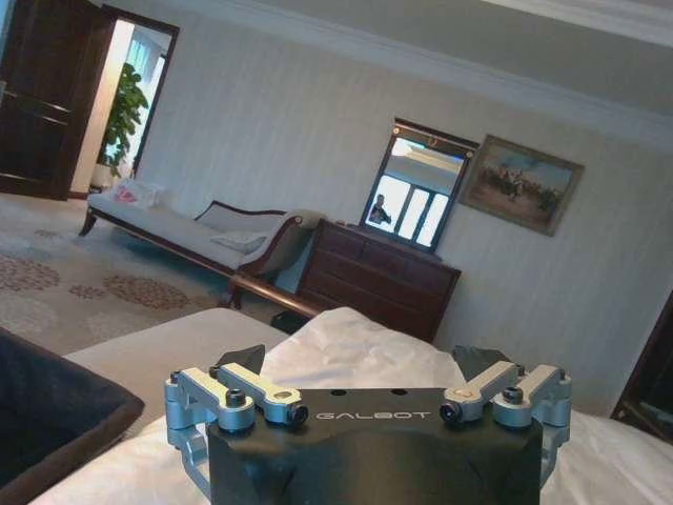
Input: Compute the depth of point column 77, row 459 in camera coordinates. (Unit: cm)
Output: 64.4 cm from the camera.
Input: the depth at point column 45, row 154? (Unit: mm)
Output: Around 5291 mm.
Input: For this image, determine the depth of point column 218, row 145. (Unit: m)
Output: Approximately 5.115 m.
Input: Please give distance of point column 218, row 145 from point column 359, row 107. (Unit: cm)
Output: ~178.8 cm
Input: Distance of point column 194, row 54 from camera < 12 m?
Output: yes
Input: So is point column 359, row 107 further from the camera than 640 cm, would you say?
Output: no
